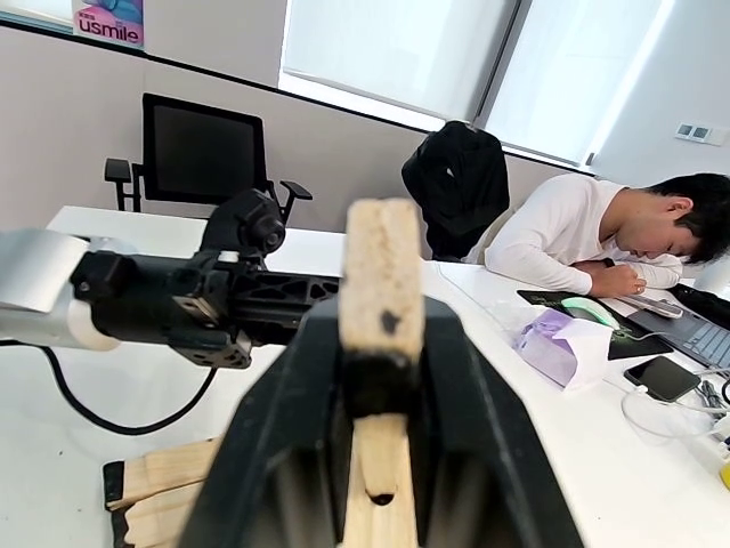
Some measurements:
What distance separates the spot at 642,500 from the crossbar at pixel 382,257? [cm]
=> 51.9 centimetres.
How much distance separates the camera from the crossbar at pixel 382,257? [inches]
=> 2.8 inches.
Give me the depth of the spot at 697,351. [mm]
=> 827 millimetres.
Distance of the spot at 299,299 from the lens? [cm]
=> 17.7 centimetres.
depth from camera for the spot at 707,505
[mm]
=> 417 millimetres.
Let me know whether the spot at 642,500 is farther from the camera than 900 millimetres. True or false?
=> False.
